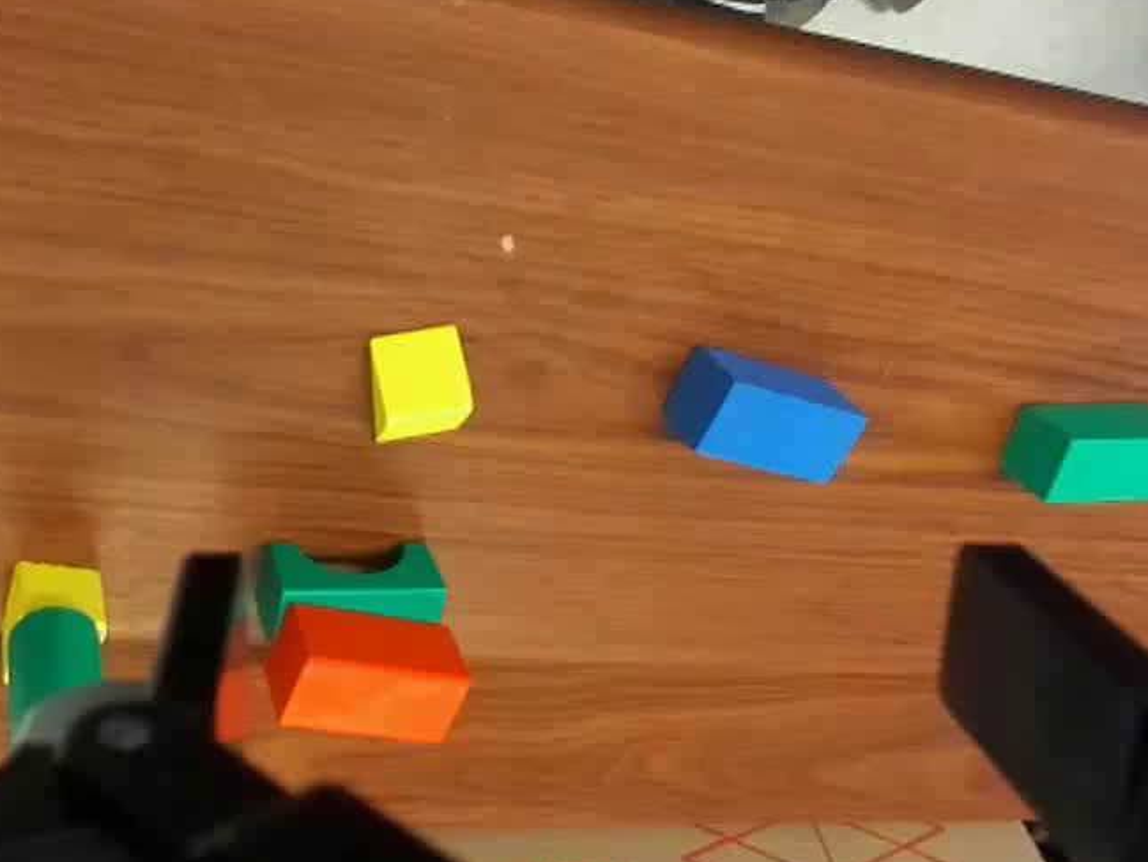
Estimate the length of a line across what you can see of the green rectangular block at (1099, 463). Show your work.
Physical size ≈ 3.9 cm
Opposite edges: (1098, 403), (1101, 501)
Size in pixels = √((1101 - 1098)² + (501 - 403)²) = 98 px
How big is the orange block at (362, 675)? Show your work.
Physical size ≈ 6.8 cm
Opposite edges: (268, 662), (466, 690)
Size in pixels = √((466 - 268)² + (690 - 662)²) = 200 px
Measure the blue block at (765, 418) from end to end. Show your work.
Physical size ≈ 6.8 cm
Opposite edges: (673, 391), (853, 444)
Size in pixels = √((853 - 673)² + (444 - 391)²) = 188 px
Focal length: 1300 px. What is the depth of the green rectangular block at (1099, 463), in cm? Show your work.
Depth = focal length · physical size / size in pixels = 1300 · 3.9 / 98 = 51.7 cm
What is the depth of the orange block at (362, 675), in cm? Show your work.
Depth = focal length · physical size / size in pixels = 1300 · 6.8 / 200 = 44.2 cm
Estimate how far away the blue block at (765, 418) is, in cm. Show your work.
Depth = focal length · physical size / size in pixels = 1300 · 6.8 / 188 = 47.0 cm
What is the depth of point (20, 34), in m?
0.350
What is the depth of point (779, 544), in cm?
51.6
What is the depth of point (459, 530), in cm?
47.4
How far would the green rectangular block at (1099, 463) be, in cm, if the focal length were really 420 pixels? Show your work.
Depth = focal length · physical size / size in pixels = 420 · 3.9 / 98 = 16.7 cm
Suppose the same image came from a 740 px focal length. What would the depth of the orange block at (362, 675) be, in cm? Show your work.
Depth = focal length · physical size / size in pixels = 740 · 6.8 / 200 = 25.2 cm
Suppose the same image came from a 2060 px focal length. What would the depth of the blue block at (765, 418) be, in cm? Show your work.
Depth = focal length · physical size / size in pixels = 2060 · 6.8 / 188 = 74.5 cm
